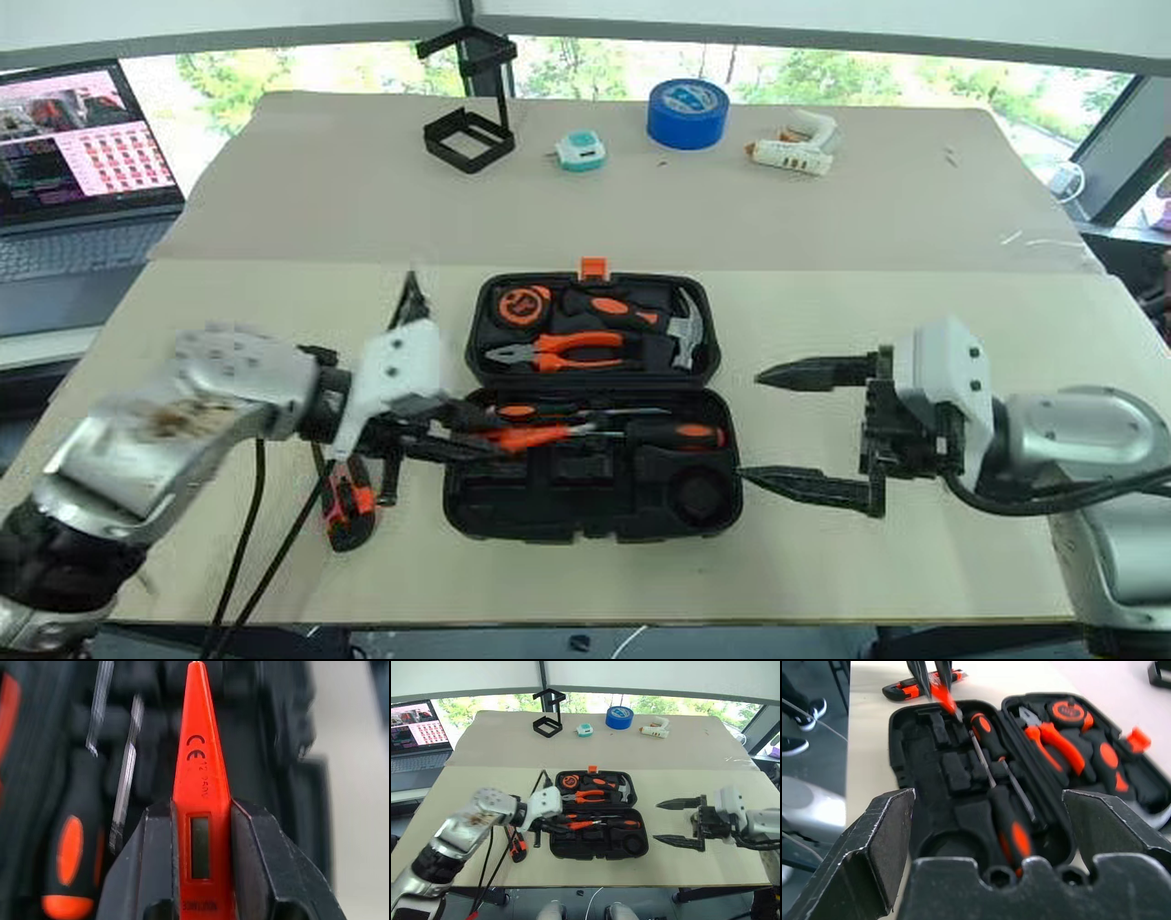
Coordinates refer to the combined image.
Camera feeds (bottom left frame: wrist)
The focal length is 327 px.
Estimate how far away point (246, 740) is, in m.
0.188
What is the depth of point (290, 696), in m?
0.176
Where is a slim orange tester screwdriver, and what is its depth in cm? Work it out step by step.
Position in the image: (200, 800)
Edges: (171, 799), (230, 797)
Size in pixels = √((230 − 171)² + (799 − 797)²) = 59 px
Real size ≈ 1.6 cm
Distance = focal length × real size / size in pixels = 327 × 1.6 / 59 = 8.9 cm
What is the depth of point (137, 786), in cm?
16.7
